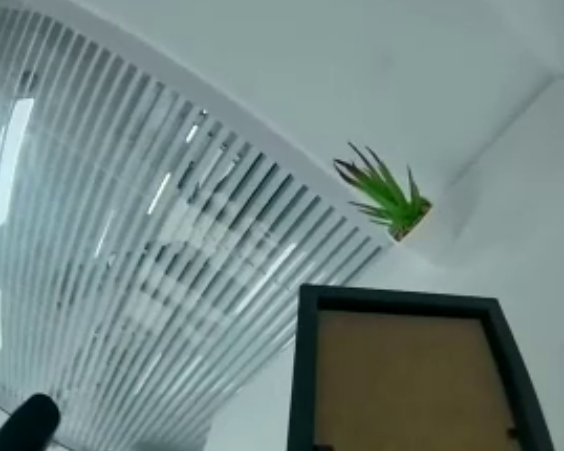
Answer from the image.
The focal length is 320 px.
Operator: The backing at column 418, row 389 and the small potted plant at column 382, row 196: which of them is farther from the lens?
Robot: the small potted plant
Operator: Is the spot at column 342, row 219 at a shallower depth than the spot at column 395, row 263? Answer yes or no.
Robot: no
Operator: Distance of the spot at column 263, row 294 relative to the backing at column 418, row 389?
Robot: about 16.0 in
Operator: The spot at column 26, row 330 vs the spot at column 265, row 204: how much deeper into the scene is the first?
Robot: about 5.0 in
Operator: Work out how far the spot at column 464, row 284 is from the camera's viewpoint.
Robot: about 9.9 in
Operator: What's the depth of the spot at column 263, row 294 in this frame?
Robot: about 19.4 in
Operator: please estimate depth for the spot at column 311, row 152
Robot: about 15.5 in
